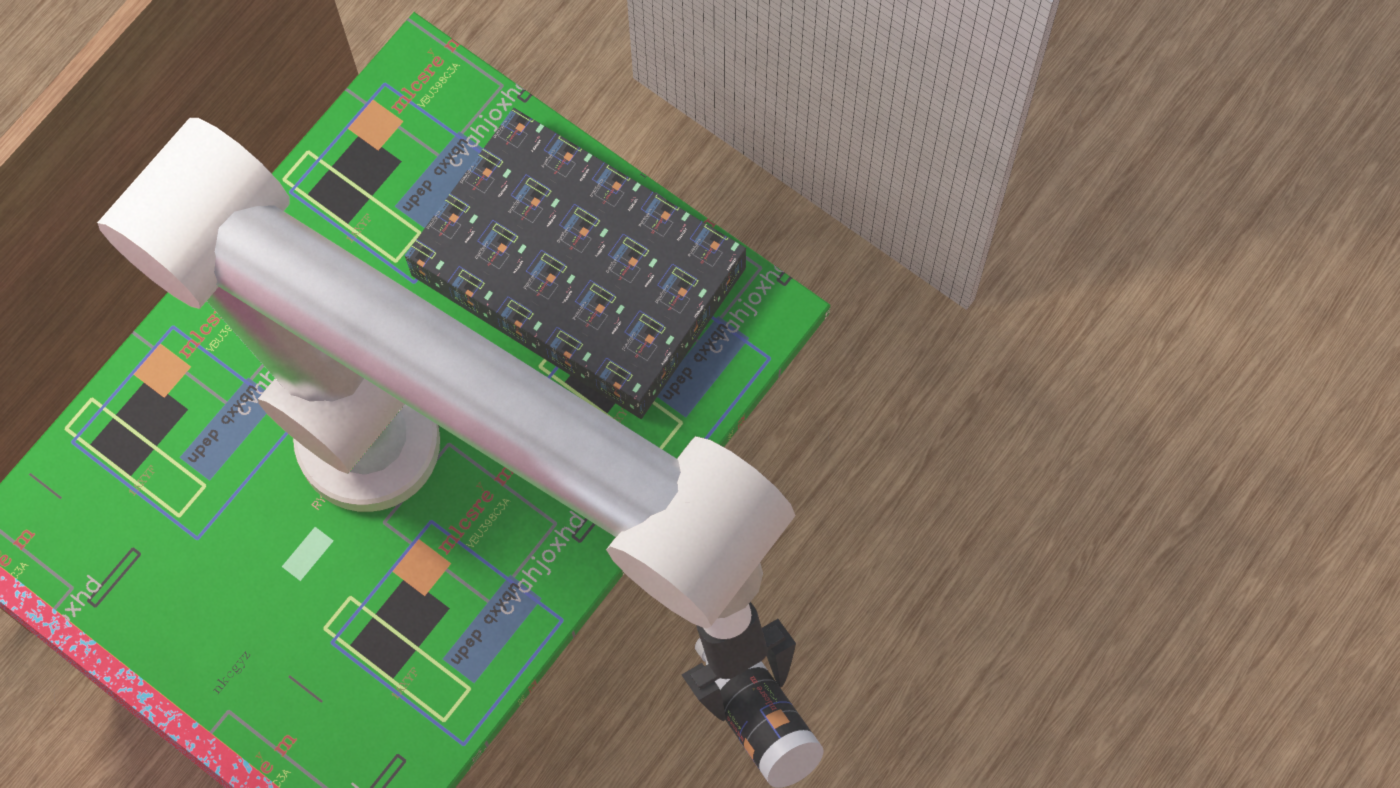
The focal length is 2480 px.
Prompt: From this vantage point, how far off is point (481, 286)? Roughly is fine. Write numbers in words.
Response: two hundred forty-eight centimetres

Prompt: Measure the box at (577, 262) to point (531, 500), straight line. Roughly is fine. Write numbers in words.
Response: twenty-four centimetres

Prompt: i need the depth for the bottle at (768, 725)
Roughly is fine. Write numbers in words.
Response: two hundred twenty-four centimetres

Prompt: depth of the box at (577, 262)
Roughly is fine. Write numbers in words.
Response: two hundred forty-nine centimetres

Prompt: Distance from point (481, 286) to point (920, 169)? Roughly is fine. Write numbers in words.
Response: seventy-eight centimetres

Prompt: Tell me: point (12, 767) or point (203, 320), which is nearer the camera?
Response: point (203, 320)

